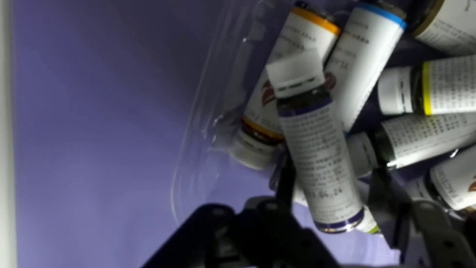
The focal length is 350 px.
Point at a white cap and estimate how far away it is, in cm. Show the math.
Location: (295, 74)
Opposite edges: (270, 82), (322, 65)
Size in pixels = sqrt((322 - 270)^2 + (82 - 65)^2) = 55 px
Real size: about 2.1 cm
Distance from the camera = focal length * real size / size in pixels = 350 * 2.1 / 55 = 13.4 cm
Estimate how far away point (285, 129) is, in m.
0.14
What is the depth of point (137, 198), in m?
0.20
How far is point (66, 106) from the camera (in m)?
0.18
